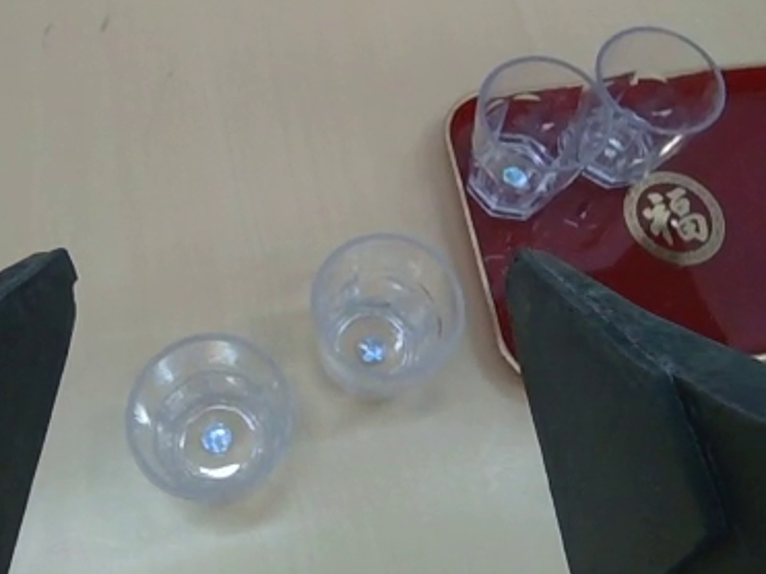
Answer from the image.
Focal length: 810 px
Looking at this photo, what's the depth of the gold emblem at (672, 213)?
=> 43.4 cm
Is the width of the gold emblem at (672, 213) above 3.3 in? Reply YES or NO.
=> NO
